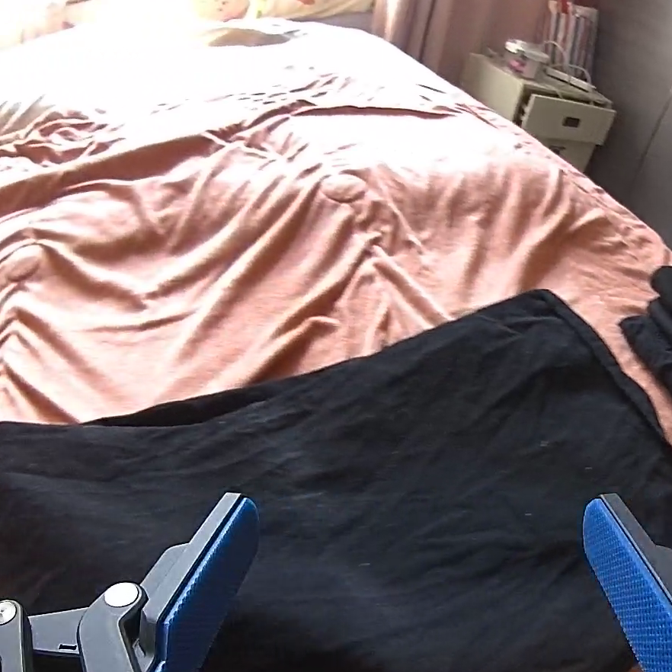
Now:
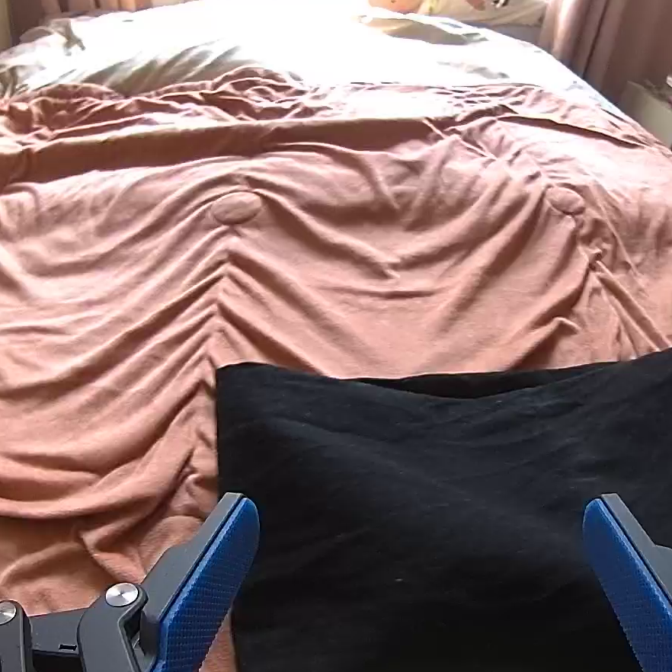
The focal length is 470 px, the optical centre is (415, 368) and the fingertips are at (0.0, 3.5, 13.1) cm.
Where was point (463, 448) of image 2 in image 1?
[175, 477]
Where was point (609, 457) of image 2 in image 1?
[333, 468]
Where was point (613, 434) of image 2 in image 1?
[339, 442]
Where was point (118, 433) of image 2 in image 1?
out of view
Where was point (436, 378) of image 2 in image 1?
[165, 407]
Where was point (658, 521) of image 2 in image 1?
[390, 537]
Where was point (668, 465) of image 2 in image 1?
[410, 469]
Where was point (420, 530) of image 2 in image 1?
[99, 568]
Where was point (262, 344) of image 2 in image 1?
[34, 397]
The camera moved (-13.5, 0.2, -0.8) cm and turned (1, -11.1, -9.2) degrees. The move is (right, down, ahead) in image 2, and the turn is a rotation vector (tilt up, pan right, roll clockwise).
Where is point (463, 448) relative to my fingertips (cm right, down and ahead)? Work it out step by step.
Match in image 1: (175, 477)
Lens distortion: too large to triangulate
Depth ≈ 29.9 cm
Right of the camera = (x - centre x) × depth / focal length = (463 - 415) × 29.9 / 470 = 3.1 cm
Down from the camera = (y - centre y) × depth / focal length = (448 - 368) × 29.9 / 470 = 5.1 cm
From the fingertips = (right, down, depth) - fingertips = (3.1, 5.1, 29.9) - (0.0, 3.5, 13.1) = (3.1, 1.6, 16.8) cm
If I closed now, would that point be between the fingertips? no
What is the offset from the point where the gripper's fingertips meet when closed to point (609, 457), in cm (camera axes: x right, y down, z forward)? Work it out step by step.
Match in image 1: (333, 468)
Lens distortion: too large to triangulate
Depth ≈ 30.0 cm
Right of the camera ≈ 13.4 cm
Down from the camera ≈ 6.1 cm
From the fingertips = (right, down, depth) - fingertips = (13.4, 6.1, 30.0) - (0.0, 3.5, 13.1) = (13.4, 2.6, 16.9) cm
If I closed now, would that point be between the fingertips? no
